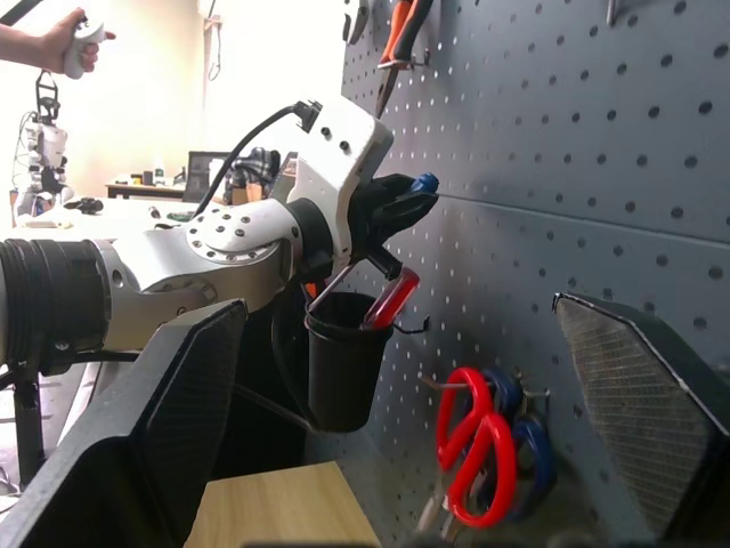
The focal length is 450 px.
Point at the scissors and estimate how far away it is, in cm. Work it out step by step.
Location: (483, 428)
Endpoints: (463, 525), (488, 387)
Apparent span = sqrt((488 - 463)^2 + (525 - 387)^2) = 140 px
Real span: about 8.6 cm
Depth = focal length * real span / apparent span = 450 * 8.6 / 140 = 27.6 cm
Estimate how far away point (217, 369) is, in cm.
8.7
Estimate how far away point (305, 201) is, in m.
0.28
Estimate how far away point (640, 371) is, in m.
0.07
